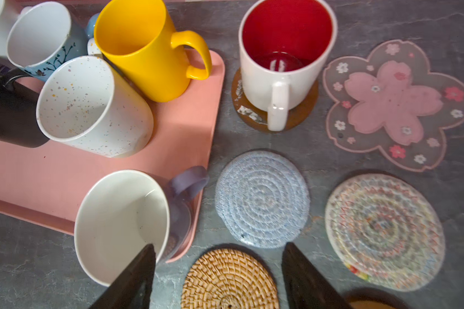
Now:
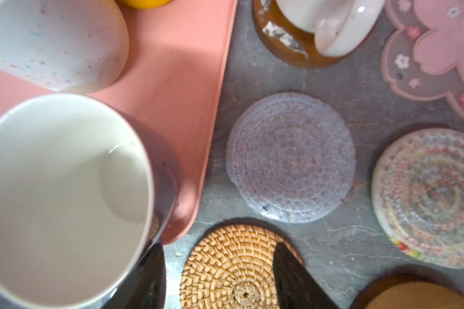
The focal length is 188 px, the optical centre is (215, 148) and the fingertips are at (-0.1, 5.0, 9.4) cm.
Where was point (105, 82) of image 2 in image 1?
[137, 149]
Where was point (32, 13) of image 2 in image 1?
[106, 127]
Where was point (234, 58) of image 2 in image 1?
[221, 128]
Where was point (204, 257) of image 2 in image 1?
[199, 273]
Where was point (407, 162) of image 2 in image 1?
[350, 200]
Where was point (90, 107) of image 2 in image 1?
[136, 174]
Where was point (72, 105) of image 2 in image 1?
[127, 175]
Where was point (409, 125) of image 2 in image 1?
[352, 171]
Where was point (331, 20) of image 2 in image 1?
[272, 106]
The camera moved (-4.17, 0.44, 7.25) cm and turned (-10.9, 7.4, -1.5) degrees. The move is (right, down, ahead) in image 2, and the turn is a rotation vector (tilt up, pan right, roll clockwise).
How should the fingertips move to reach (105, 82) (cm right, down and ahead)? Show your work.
Same point in image 1: (137, 149)
Lens distortion: small, but non-square pixels can throw off triangulation
Estimated depth ≈ 15.7 cm
Right of the camera ≈ -9.2 cm
Down from the camera ≈ -5.1 cm
From the fingertips = (right, down, depth) - fingertips = (-9.2, -5.1, 15.7) - (-0.1, 5.0, 9.4) = (-9.1, -10.1, 6.3) cm
Between the fingers? no
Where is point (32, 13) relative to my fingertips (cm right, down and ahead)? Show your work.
Same point in image 1: (106, 127)
Lens distortion: small
With the camera's turn undone = (106, 127) rotated by (10.9, -7.4, 1.5) degrees = (66, 82)
Parallax in y = 82 - 13 = 69 px
Pixels from centre = 82 - 148 = -66 px
Depth = (focal length × move down - pixels from centre × move ahead) / parallax = (188 × 0.44 - (-66) × 7.25) / 69 = (82.72 - (-478.5)) / 69 = 561.22 / 69 = 8.1 cm
Right of the camera ≈ -7.9 cm
Down from the camera ≈ -5.5 cm
From the fingertips = (right, down, depth) - fingertips = (-7.9, -5.5, 8.1) - (-0.1, 5.0, 9.4) = (-7.8, -10.5, -1.3) cm
Between the fingers? no
